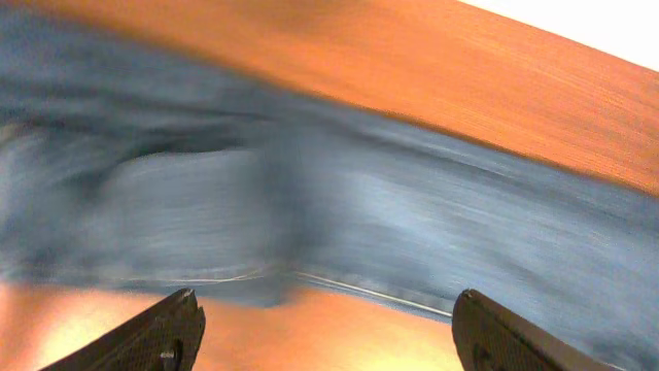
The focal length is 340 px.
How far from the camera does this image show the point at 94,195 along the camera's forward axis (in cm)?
31.5

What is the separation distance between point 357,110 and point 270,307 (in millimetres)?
189

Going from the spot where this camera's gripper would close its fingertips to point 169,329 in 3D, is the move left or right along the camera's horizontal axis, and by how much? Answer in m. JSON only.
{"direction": "left", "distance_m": 0.036}

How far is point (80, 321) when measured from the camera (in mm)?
313

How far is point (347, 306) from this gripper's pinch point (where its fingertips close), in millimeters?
202

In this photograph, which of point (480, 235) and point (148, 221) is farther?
point (148, 221)

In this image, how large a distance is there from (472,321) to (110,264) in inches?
13.14

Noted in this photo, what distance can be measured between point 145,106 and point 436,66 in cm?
27.1

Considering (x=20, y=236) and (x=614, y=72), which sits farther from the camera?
(x=20, y=236)

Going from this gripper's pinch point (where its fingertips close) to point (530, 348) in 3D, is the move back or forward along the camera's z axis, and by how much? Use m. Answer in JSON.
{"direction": "back", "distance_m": 0.034}

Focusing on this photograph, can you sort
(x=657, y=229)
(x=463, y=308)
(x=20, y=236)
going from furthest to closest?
(x=20, y=236), (x=657, y=229), (x=463, y=308)

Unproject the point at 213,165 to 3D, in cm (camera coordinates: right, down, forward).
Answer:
(-10.4, -1.7, 30.7)

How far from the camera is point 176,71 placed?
12.48 inches

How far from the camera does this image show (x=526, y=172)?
27.3 centimetres

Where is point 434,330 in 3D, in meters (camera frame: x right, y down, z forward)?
(0.089, 0.120, 0.274)

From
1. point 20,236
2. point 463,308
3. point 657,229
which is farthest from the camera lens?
point 20,236

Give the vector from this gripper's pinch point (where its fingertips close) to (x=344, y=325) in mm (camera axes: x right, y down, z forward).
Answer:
(15, 85, 189)

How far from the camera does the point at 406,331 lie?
0.909 ft

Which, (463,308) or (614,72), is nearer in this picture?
(463,308)

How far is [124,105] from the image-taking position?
0.322m

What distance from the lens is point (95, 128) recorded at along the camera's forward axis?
324mm

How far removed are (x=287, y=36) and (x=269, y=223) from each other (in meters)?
0.171

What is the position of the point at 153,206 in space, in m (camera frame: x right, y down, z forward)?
(-0.161, 0.021, 0.311)

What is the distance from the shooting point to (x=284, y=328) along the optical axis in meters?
0.289

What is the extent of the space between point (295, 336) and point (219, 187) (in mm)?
148

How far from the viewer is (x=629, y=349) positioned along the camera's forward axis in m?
0.256

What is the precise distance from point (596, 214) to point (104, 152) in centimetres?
43.8
